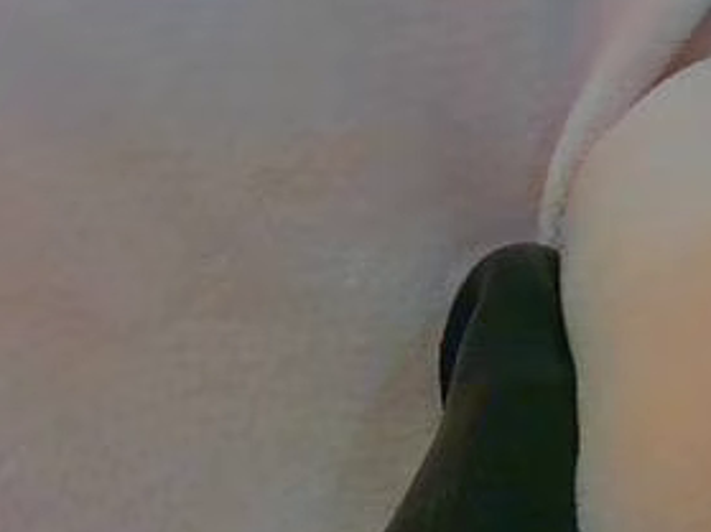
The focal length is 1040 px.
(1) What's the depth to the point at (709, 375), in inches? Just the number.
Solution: 2.4
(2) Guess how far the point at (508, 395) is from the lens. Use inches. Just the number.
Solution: 2.6
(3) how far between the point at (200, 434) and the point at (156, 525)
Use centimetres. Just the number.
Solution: 0.9
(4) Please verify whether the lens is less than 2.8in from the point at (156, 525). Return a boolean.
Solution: false
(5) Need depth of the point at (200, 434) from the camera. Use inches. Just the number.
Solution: 3.9
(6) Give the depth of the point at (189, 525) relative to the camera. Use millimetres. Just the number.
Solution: 96
